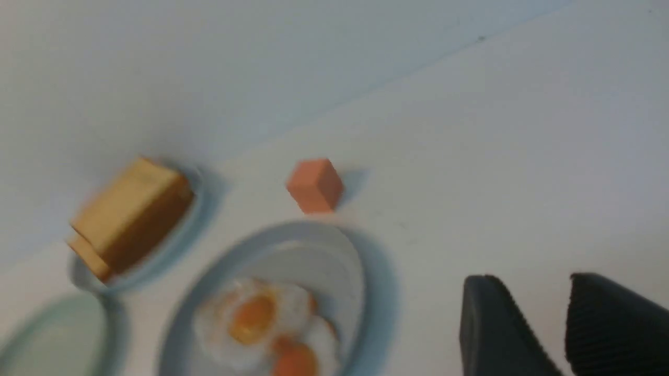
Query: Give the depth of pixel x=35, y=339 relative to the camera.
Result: Pixel x=35, y=339 sits about 52 cm away.
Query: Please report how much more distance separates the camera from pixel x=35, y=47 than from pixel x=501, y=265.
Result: I'd say 20 cm.
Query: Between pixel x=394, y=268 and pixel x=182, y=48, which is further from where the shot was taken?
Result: Pixel x=182, y=48 is the more distant one.
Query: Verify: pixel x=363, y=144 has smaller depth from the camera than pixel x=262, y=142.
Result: yes
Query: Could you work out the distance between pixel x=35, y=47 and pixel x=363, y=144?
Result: About 37 cm, straight-line.
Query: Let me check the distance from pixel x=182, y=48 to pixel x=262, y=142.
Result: 14 cm or so.
